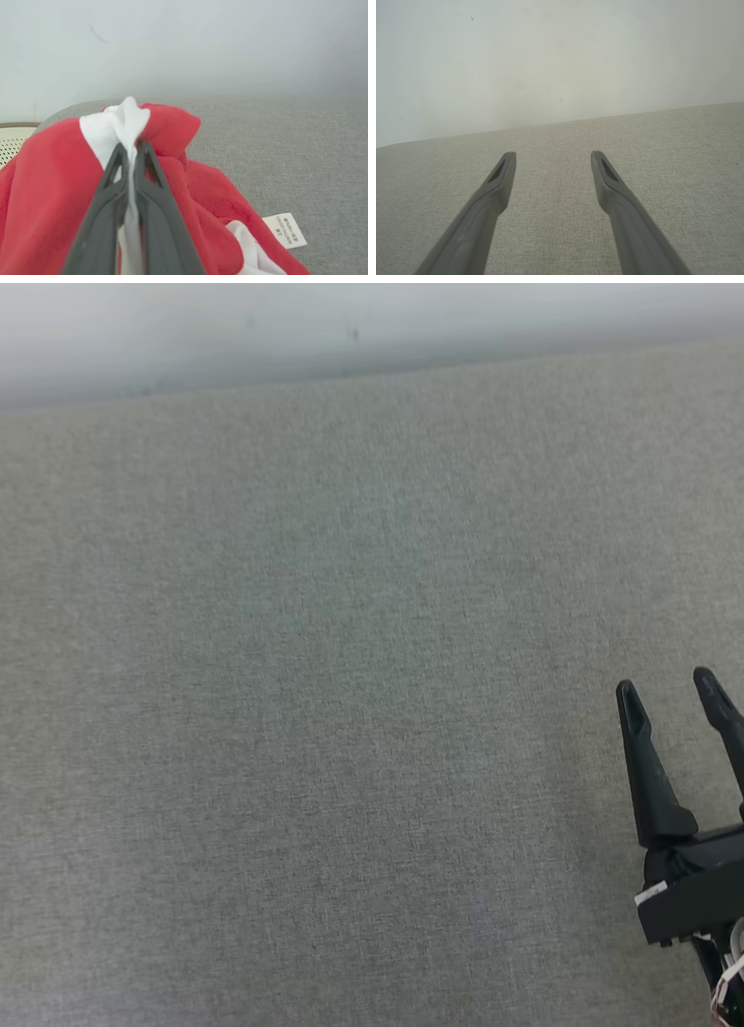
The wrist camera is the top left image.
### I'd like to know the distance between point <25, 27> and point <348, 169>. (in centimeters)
About 41.8 cm.

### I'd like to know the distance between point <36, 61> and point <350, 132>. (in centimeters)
About 41.8 cm.

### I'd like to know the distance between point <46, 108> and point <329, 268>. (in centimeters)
About 46.0 cm.

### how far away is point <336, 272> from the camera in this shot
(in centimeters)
About 17.8 cm.

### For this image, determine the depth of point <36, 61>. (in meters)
About 0.377 m.

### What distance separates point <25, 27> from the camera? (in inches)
About 13.2 in.

